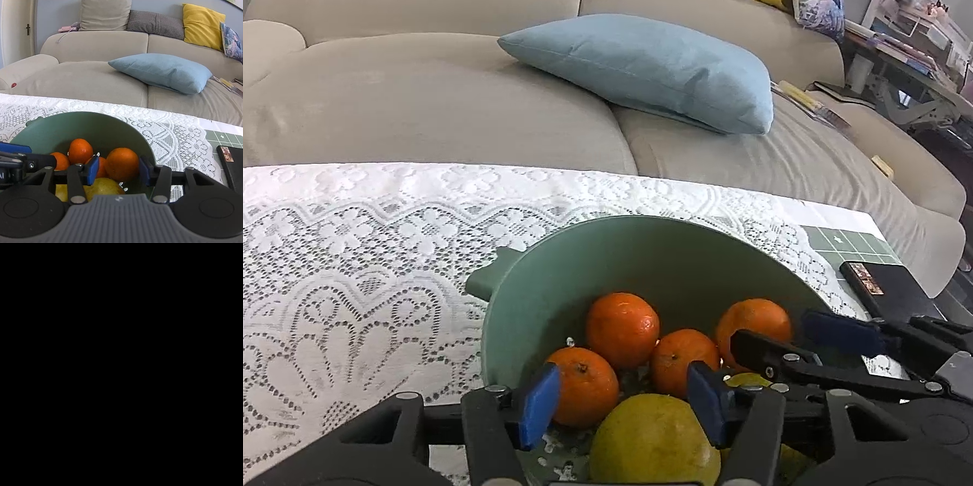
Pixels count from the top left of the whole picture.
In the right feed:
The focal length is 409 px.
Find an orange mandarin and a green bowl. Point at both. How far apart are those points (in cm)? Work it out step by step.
Orange mandarin: pixel (585, 392), depth ≈ 19.9 cm
Green bowl: pixel (533, 291), depth ≈ 20.1 cm
Offset across the image ≈ 5.7 cm
Depth offset = 20.1 - 19.9 = 0.2 cm
Straight-line distance = √(offset across the image² + depth offset²) = √(5.7² + 0.2²) = 5.7 cm
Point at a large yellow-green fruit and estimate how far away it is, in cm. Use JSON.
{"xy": [652, 446], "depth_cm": 16.0}
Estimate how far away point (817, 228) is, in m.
0.486
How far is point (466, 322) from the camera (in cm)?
25.1
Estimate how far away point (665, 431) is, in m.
0.164
